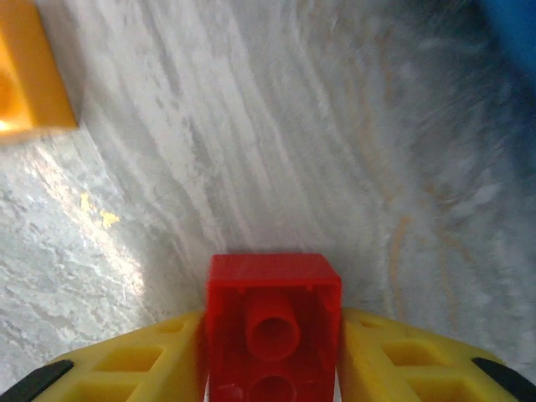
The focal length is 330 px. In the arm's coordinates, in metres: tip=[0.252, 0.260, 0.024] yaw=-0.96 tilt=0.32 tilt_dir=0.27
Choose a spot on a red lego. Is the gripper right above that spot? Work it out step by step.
Red lego: at (274, 303)
Spot straight below the gripper: (272, 325)
Gap right in the picture ≈ -0.001 m
Gap up in the picture ≈ 0.014 m
Picture right, in the arm's axes = (cos(yaw), sin(yaw)) = (cos(-0.96), sin(-0.96)) = (0.574, -0.819)
Picture up, in the arm's axes = (-sin(yaw), cos(yaw)) = (0.819, 0.574)
Move = gap right * picture right + gap up * picture up = -0.001 * (0.574, -0.819) + 0.014 * (0.819, 0.574) = (0.011, 0.009) m
Target = tip + move = (0.252, 0.260) + (0.011, 0.009) = (0.263, 0.269) m
Distance to move = sqrt(0.011^2 + 0.009^2) = 0.014 m
Lined up (within 0.02 m)? 0.014 < 0.02, so yes
